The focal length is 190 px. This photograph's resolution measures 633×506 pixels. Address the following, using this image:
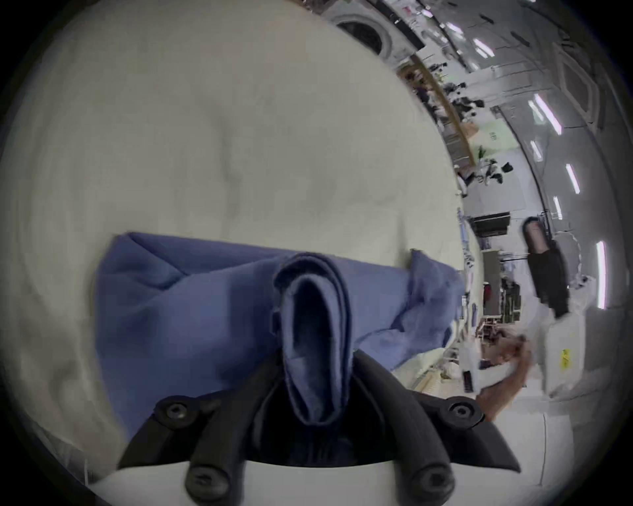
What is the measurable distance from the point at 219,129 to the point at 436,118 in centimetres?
467.9

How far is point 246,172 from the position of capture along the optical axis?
12.1cm

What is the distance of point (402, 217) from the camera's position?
25.6 cm

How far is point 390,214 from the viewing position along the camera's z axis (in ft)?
0.766

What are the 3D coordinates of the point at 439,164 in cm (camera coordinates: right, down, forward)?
(43.8, -31.7, 53.0)

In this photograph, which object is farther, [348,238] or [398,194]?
[398,194]

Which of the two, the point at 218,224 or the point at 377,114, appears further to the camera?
the point at 377,114

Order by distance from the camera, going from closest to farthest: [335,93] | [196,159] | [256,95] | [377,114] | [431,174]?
[196,159] < [256,95] < [335,93] < [377,114] < [431,174]

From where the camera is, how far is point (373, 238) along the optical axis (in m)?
0.202

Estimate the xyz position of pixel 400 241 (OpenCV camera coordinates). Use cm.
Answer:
(11.6, -1.6, 24.4)

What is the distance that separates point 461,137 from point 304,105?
79.67 inches

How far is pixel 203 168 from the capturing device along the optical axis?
4.00 inches

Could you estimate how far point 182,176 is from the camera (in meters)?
0.093

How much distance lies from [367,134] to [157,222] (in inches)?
10.85

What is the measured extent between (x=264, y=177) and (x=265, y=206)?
24 millimetres

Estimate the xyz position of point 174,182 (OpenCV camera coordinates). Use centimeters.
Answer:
(-8.8, -4.4, 9.0)

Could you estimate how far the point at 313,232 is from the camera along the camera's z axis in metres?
0.152

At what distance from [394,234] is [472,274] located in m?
0.638

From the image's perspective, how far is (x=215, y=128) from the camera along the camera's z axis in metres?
0.107

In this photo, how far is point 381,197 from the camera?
22.6 cm

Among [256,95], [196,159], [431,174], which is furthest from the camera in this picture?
[431,174]

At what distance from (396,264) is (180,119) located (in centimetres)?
27.2

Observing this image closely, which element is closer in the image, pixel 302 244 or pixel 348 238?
pixel 302 244
